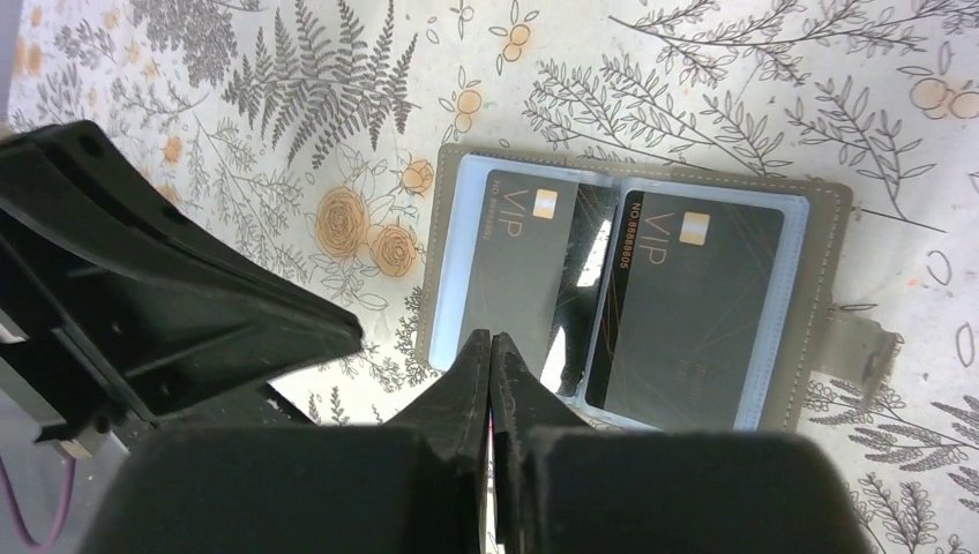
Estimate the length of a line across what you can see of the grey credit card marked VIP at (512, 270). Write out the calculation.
Physical size ≈ 3.7 cm
Endpoints: (472, 263), (560, 279)
Apparent size = √((560 − 472)² + (279 − 263)²) = 89 px
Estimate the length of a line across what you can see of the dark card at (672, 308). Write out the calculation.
Physical size ≈ 5.3 cm
Endpoints: (607, 295), (757, 327)
Apparent size = √((757 − 607)² + (327 − 295)²) = 153 px
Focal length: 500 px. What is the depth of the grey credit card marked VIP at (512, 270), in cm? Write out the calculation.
Depth = focal length × physical size / apparent size = 500 × 3.7 / 89 = 20.8 cm
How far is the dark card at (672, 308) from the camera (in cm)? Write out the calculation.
Depth = focal length × physical size / apparent size = 500 × 5.3 / 153 = 17.3 cm
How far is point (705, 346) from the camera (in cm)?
17.7
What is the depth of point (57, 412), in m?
0.16
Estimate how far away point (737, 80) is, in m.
0.18
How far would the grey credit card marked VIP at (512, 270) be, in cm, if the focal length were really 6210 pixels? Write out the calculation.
Depth = focal length × physical size / apparent size = 6210 × 3.7 / 89 = 258.2 cm
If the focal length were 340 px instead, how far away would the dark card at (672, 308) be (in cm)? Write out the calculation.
Depth = focal length × physical size / apparent size = 340 × 5.3 / 153 = 11.8 cm
